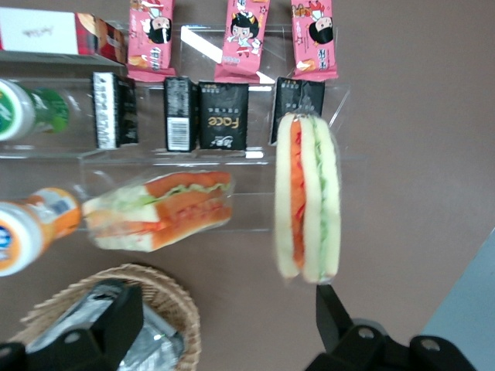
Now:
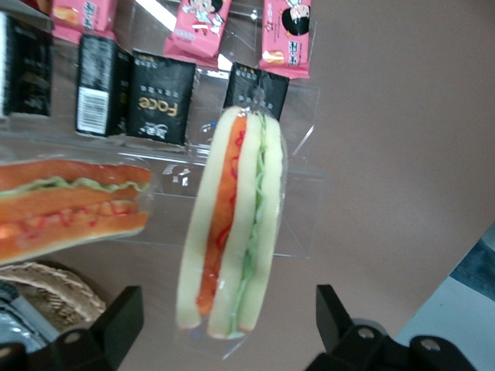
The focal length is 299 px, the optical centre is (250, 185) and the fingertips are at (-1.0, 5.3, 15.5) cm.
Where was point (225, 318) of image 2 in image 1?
[315, 268]
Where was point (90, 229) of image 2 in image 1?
[202, 221]
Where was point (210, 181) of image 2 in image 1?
[283, 173]
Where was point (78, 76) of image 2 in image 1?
[165, 110]
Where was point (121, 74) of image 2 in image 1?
[194, 102]
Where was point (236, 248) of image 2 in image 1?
[312, 219]
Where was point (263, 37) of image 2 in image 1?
[295, 50]
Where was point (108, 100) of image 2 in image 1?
[189, 124]
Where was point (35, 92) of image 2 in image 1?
[131, 126]
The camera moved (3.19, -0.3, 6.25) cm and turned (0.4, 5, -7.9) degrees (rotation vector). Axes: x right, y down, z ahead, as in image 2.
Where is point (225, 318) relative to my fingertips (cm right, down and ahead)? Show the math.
Match in image 1: (315, 268)
Lens distortion: small
Corrected for the turn = (315, 268) rotated by (-0.4, -5, 7.9) degrees = (276, 275)
Shift in x = 276 - 225 = 51 px
Pixels from centre = 276 - 250 = 26 px
Depth = (focal length * move right - pixels from centre * move ahead) / shift = (299 * 3.19 - 26 * 6.25) / 51 = (953.81 - 162.5) / 51 = 791.31 / 51 = 15.5 cm
Right of the camera = (x - centre x) * depth / focal length = (225 - 250) * 15.5 / 299 = -1.3 cm
Down from the camera = (y - centre y) * depth / focal length = (318 - 185) * 15.5 / 299 = 6.9 cm
Offset = (right, down, depth) - fingertips = (-1.3, 6.9, 15.5) - (-1.0, 5.3, 15.5) = (-0.3, 1.6, 0.0) cm
If I closed now, would that point be between the fingertips? maybe
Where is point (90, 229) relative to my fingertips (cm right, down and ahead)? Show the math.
Match in image 1: (202, 221)
Lens distortion: small
Corrected for the turn = (202, 221) rotated by (-0.4, -5, 7.9) degrees = (170, 215)
Shift in x = 170 - 90 = 80 px
Pixels from centre = 170 - 250 = -80 px
Depth = (focal length * move right - pixels from centre * move ahead) / shift = (299 * 3.19 - (-80) * 6.25) / 80 = (953.81 - (-500)) / 80 = 1453.81 / 80 = 18.2 cm
Right of the camera = (x - centre x) * depth / focal length = (90 - 250) * 18.2 / 299 = -9.7 cm
Down from the camera = (y - centre y) * depth / focal length = (229 - 185) * 18.2 / 299 = 2.7 cm
Offset = (right, down, depth) - fingertips = (-9.7, 2.7, 18.2) - (-1.0, 5.3, 15.5) = (-8.7, -2.6, 2.7) cm
If I closed now, would that point be between the fingertips? no
